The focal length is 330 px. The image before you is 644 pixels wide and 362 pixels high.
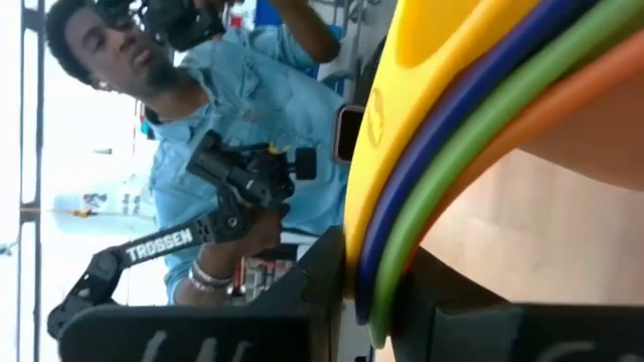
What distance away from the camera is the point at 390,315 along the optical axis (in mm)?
79

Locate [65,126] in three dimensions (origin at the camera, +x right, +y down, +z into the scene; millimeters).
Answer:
(-1952, -431, 2443)

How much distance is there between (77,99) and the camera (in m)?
2.458

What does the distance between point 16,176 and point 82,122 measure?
1.926ft

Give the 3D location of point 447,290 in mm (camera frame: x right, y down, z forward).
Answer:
(24, 21, 64)

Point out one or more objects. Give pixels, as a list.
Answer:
- light blue shirt (242, 120)

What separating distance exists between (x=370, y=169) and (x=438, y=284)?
28 mm

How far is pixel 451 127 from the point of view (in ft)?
0.178

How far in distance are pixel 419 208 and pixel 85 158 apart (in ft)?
9.962

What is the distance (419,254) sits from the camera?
8.0cm

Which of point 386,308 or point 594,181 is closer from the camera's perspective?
point 386,308

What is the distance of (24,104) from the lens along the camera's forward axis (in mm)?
2357

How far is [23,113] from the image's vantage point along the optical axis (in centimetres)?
235.6

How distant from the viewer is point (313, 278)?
0.069 meters

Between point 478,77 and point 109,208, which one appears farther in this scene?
point 109,208

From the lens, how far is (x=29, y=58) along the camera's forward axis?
2.353 metres

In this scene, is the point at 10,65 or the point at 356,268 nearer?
the point at 356,268

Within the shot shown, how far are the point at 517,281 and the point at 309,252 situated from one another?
9.0cm
